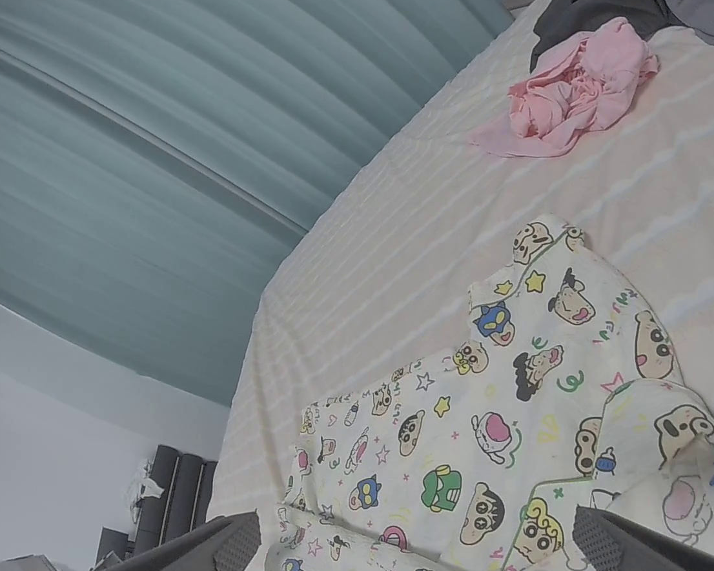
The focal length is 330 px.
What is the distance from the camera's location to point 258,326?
132.9cm

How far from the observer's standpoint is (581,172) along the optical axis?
0.34 m

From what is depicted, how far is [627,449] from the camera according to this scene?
0.15 metres

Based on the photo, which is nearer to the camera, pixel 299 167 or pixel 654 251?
pixel 654 251

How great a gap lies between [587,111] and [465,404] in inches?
15.87

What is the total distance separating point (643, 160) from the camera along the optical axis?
271 millimetres

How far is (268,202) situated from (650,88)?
1.48 m

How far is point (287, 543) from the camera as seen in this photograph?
40.2 centimetres

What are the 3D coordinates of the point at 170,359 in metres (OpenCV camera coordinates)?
(-1.279, 0.449, 2.111)

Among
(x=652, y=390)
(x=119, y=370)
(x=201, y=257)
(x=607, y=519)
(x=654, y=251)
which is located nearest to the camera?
(x=607, y=519)

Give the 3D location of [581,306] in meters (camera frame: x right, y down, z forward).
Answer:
(0.187, 0.012, 0.241)

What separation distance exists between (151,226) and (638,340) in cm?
190.1

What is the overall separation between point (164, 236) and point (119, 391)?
1238 mm

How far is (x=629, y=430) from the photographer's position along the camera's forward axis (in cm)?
15.2

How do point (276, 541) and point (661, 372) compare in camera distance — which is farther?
point (276, 541)

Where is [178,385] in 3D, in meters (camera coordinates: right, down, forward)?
(-1.339, 0.683, 2.278)

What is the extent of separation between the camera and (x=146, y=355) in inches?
81.71

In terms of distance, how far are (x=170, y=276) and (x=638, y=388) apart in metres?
2.01

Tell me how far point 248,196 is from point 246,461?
1.17m

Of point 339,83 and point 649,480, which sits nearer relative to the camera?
point 649,480

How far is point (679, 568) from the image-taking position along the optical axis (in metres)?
0.03

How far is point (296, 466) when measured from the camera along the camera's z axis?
50.5cm

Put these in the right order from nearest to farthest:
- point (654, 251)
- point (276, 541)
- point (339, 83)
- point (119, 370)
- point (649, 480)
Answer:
1. point (649, 480)
2. point (654, 251)
3. point (276, 541)
4. point (339, 83)
5. point (119, 370)
